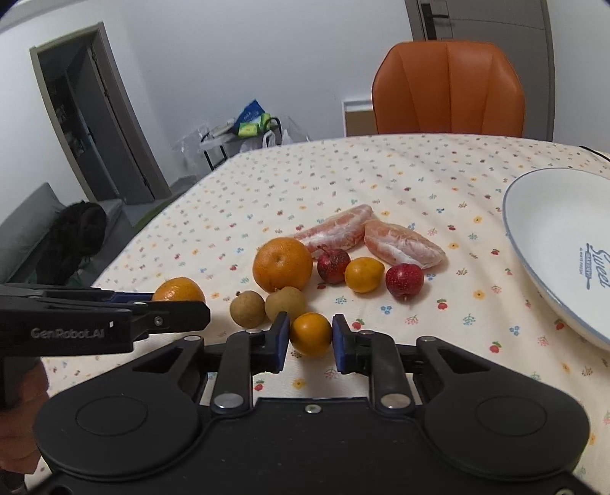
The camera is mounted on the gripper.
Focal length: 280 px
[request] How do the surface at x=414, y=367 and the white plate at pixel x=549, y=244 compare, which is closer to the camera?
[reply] surface at x=414, y=367
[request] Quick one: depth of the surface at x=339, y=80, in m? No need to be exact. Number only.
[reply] 1.59
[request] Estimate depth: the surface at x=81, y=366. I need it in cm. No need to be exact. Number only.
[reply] 19
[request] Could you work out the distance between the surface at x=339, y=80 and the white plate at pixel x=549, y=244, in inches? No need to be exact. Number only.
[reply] 70
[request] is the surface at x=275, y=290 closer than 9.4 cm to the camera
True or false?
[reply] false
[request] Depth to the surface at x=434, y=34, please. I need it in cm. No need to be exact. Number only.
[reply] 116
